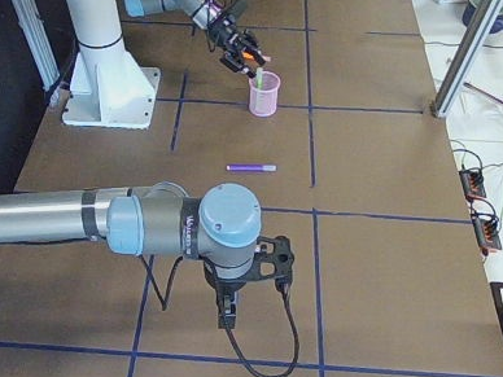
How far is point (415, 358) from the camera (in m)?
1.02
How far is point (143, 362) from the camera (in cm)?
101.1
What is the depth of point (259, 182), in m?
1.30
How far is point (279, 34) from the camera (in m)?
1.69
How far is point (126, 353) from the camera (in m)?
1.02
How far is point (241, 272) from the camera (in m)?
0.69
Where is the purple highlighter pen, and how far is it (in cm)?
(230, 167), 132.1 cm
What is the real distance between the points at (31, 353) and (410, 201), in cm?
99.0
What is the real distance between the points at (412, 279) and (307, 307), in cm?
26.4
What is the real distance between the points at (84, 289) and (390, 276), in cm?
71.8
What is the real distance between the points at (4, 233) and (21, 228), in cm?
2.9
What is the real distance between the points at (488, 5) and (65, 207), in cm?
109.4
